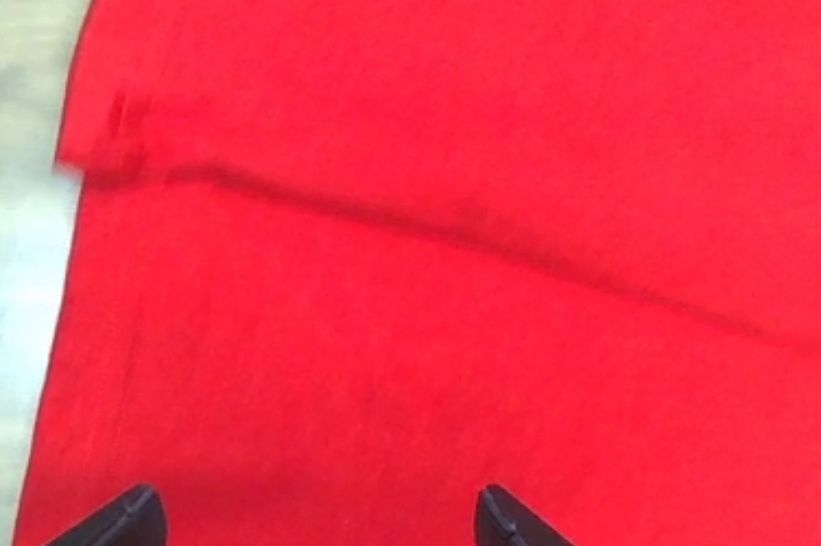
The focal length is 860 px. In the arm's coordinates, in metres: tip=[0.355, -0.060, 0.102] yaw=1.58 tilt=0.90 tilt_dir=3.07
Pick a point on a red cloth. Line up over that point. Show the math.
Red cloth: pixel (586, 199)
Going straight down, the gripper lands at: (297, 471)
Error right in the image ≈ 0.079 m
Error up in the image ≈ 0.074 m
Image right, in the arm's axes = (cos(yaw), sin(yaw)) = (cos(1.58), sin(1.58)) = (-0.009, 1.000)
Image up, in the arm's axes = (-sin(yaw), cos(yaw)) = (-1.000, -0.009)
Move = error right * image right + error up * image up = 0.079 * (-0.009, 1.000) + 0.074 * (-1.000, -0.009) = (-0.075, 0.078) m
Target = tip + move = (0.355, -0.060) + (-0.075, 0.078) = (0.280, 0.018) m
Length of the move = sqrt((-0.075)^2 + 0.078^2) = 0.108 m
Lined up before the move (within 0.02 m)? 0.108 >= 0.02, so no
